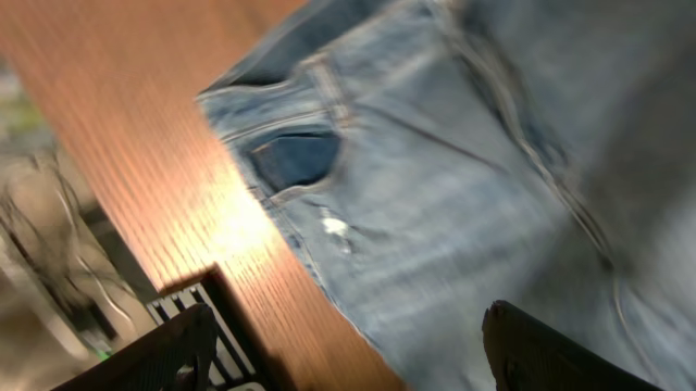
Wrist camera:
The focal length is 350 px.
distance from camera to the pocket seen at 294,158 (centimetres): 28.5
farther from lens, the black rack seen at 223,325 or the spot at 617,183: black rack seen at 223,325
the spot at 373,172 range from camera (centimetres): 28.6
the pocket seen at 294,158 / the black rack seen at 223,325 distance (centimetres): 16.7
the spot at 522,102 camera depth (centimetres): 26.3
